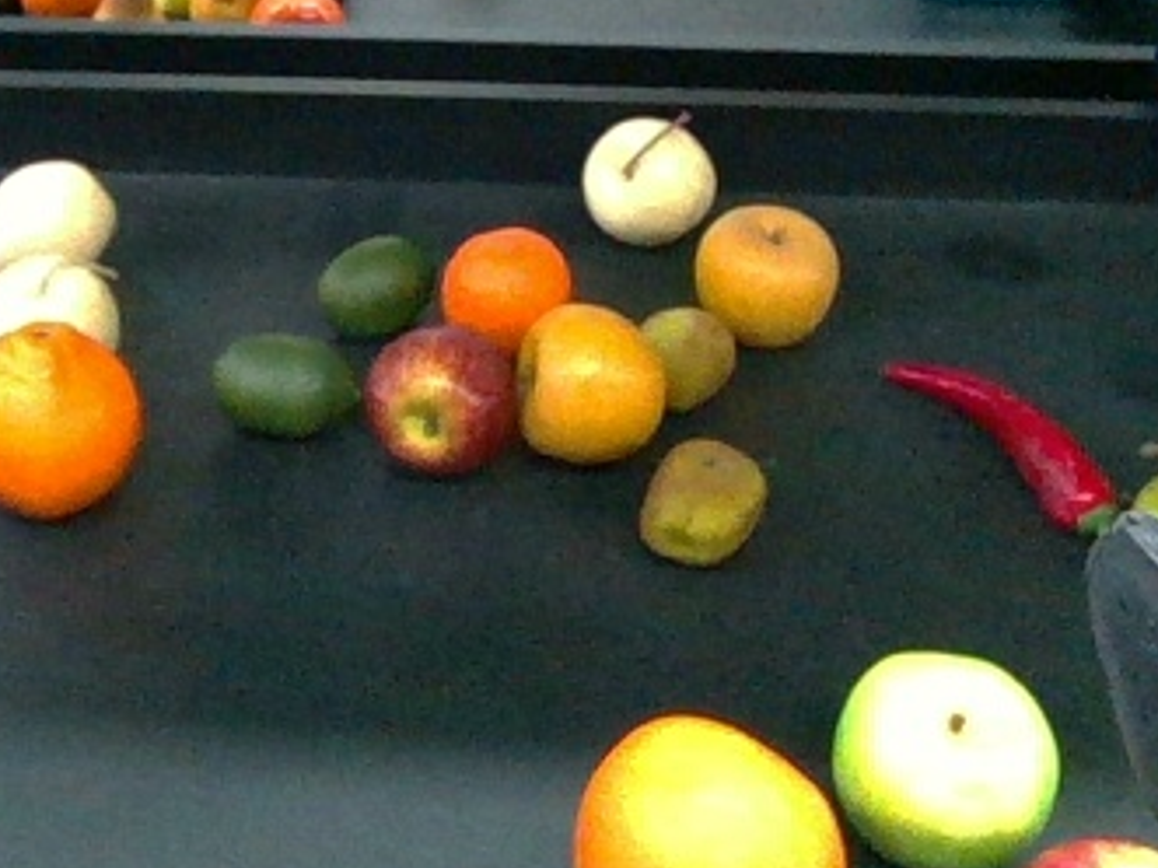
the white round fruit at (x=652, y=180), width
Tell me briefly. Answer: Around 9.0 cm, I'd say.
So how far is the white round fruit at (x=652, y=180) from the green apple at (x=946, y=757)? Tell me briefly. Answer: Roughly 47.6 cm in a straight line.
